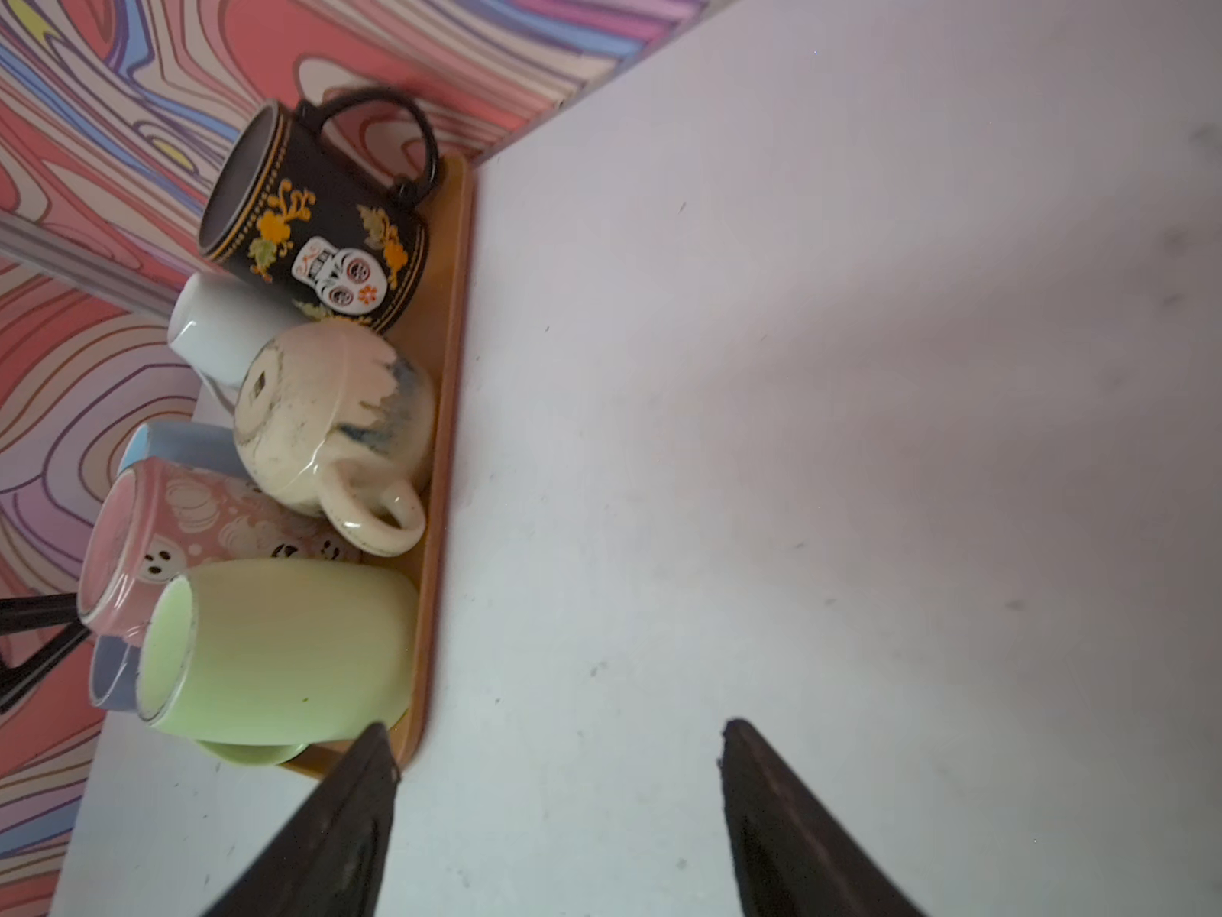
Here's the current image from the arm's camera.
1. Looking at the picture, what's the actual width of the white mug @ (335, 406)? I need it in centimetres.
10.6 centimetres
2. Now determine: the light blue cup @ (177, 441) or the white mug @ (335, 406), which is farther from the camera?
the light blue cup
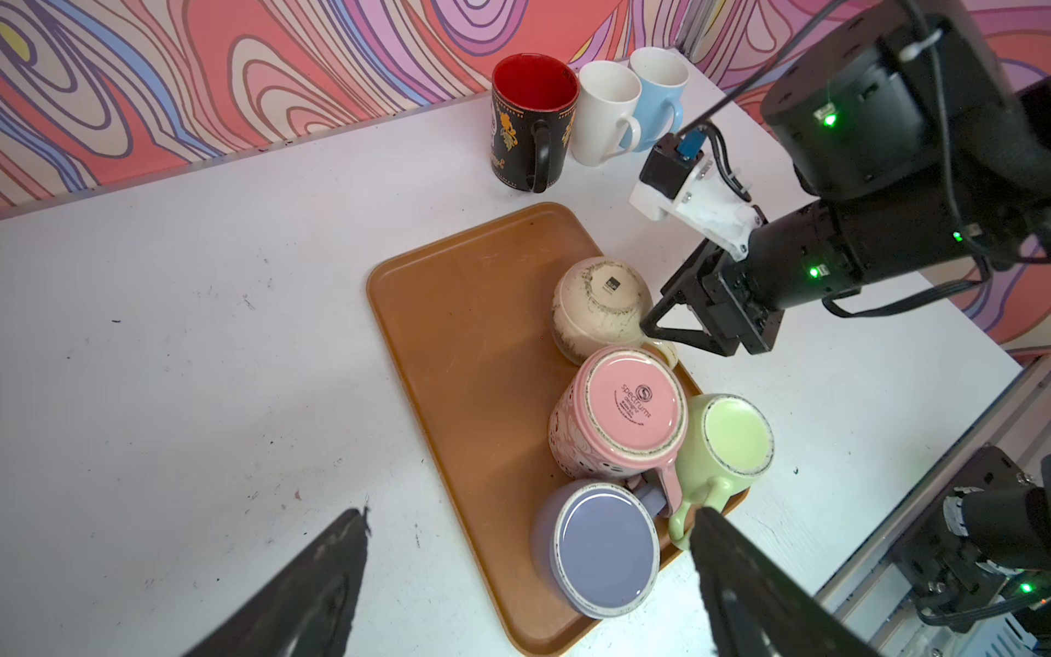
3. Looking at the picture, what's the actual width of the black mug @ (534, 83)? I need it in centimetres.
9.4 centimetres
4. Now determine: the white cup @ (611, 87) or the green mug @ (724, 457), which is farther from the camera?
the white cup
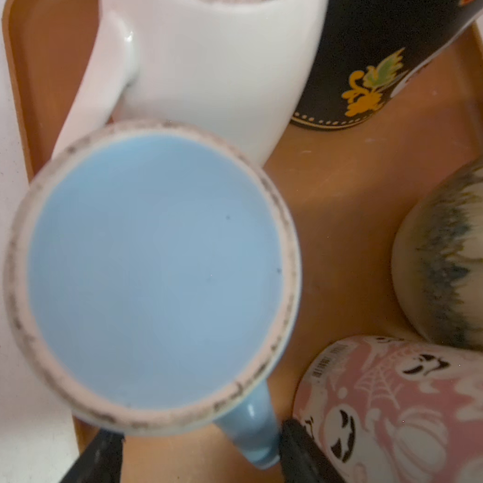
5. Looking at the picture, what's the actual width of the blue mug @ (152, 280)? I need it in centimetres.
5.7 centimetres
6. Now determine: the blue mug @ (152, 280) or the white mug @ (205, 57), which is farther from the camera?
the white mug
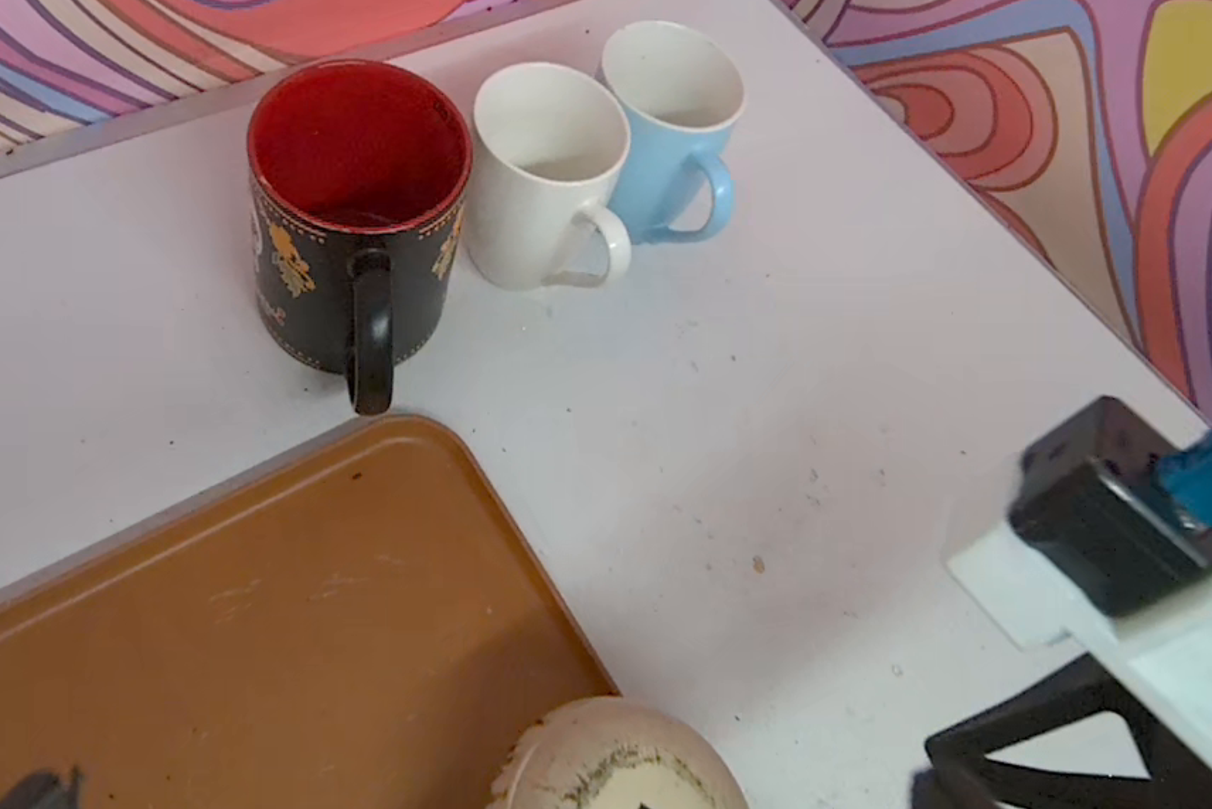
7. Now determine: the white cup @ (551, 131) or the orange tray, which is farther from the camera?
the white cup
